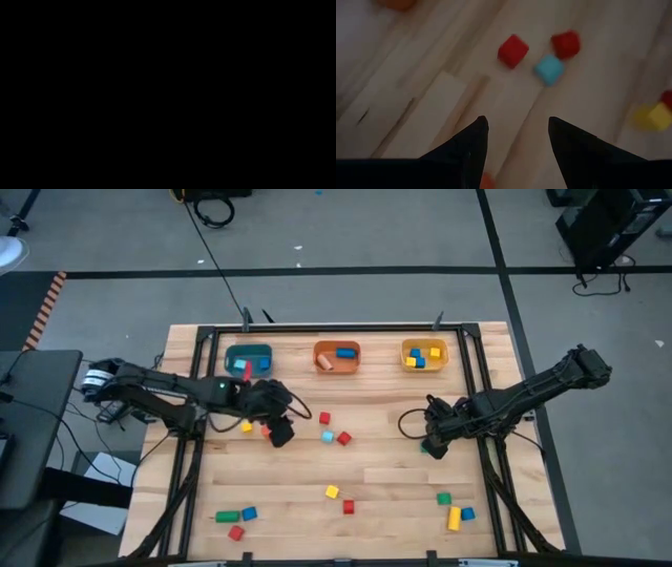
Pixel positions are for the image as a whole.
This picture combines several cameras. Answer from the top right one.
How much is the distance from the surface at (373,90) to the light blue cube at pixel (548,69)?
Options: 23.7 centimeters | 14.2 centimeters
23.7 centimeters

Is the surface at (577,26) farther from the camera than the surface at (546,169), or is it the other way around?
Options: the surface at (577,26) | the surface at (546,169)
the surface at (577,26)

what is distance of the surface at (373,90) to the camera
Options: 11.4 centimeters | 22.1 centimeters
22.1 centimeters

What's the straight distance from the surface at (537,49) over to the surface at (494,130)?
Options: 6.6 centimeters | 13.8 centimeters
13.8 centimeters

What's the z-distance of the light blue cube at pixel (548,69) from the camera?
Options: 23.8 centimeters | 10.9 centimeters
23.8 centimeters

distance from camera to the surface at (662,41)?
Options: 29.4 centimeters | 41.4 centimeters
29.4 centimeters

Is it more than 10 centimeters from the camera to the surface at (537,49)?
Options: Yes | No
Yes

